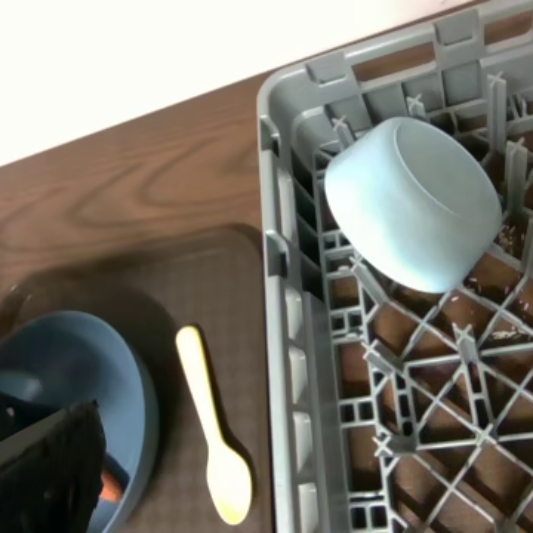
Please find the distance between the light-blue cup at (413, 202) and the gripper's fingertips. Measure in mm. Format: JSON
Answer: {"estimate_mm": 207}
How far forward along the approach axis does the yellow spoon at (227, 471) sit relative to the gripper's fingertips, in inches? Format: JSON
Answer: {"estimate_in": 7.4}
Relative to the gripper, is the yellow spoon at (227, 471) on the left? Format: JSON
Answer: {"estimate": true}
